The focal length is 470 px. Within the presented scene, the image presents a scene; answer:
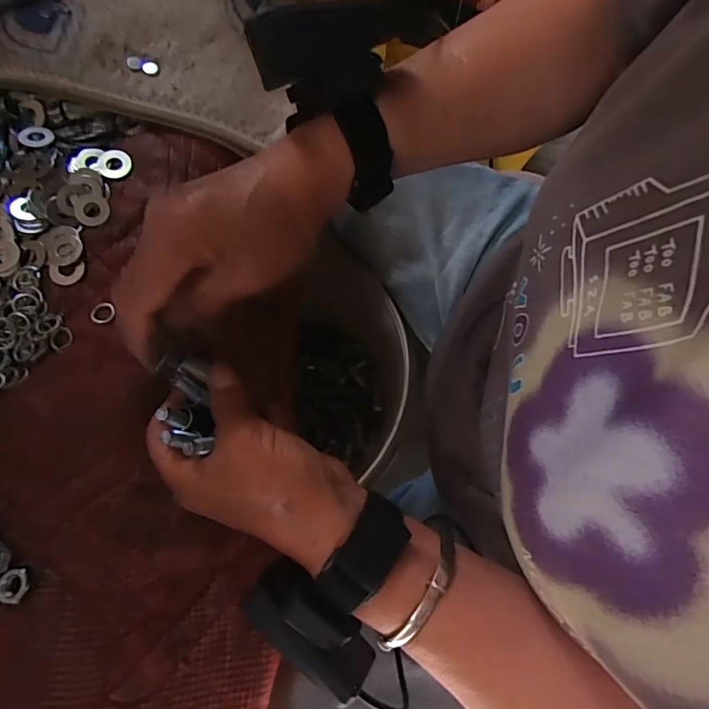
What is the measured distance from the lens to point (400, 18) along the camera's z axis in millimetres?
218

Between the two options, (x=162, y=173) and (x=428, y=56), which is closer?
(x=428, y=56)

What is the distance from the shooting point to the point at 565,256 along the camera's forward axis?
0.672 feet

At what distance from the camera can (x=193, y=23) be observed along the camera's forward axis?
350 mm

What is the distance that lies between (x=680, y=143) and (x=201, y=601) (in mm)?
319

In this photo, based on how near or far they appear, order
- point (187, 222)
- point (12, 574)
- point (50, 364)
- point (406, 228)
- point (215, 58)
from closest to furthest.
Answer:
point (187, 222)
point (12, 574)
point (50, 364)
point (215, 58)
point (406, 228)

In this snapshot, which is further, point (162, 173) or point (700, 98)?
point (162, 173)

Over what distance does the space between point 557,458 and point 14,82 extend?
15.96 inches

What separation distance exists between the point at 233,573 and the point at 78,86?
0.34 metres

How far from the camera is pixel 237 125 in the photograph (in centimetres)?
33.5

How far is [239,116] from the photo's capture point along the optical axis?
33.6cm

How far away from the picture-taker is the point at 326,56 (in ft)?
0.70

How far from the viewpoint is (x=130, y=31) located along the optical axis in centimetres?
33.7

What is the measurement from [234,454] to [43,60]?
30.4cm

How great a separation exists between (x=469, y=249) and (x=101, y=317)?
0.28m

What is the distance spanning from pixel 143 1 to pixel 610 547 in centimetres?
44.6

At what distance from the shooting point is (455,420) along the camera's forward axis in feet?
1.03

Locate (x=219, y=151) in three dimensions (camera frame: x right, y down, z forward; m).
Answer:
(-0.094, -0.142, 0.329)

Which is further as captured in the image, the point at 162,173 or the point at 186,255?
the point at 162,173

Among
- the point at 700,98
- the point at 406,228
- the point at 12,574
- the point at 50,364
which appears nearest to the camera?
the point at 700,98

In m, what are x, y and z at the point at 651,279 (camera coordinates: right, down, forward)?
(0.106, -0.027, 0.168)

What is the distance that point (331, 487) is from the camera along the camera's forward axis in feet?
0.76

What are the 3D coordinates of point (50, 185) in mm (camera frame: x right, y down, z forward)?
(-199, -111, 310)
